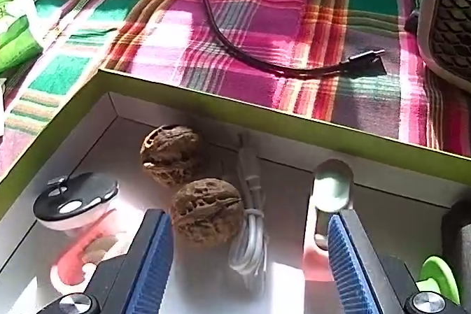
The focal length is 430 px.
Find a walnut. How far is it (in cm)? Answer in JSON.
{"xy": [208, 210], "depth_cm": 16.3}
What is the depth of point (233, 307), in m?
0.16
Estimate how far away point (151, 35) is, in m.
0.28
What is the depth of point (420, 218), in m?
0.17
